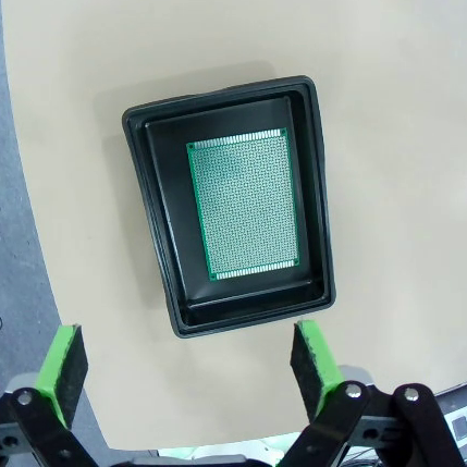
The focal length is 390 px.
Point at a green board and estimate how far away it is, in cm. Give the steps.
Location: (240, 172)
Edge pixels: (198, 212), (293, 196)
Apparent span = sqrt((293 - 198)**2 + (212 - 196)**2) = 96 px
Physical span ~ 7.8 cm
Distance = focal length * physical span / apparent span = 390 * 7.8 / 96 = 31.7 cm
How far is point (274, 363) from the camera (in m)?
0.37
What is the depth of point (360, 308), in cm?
35.0
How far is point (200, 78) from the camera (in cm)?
28.4
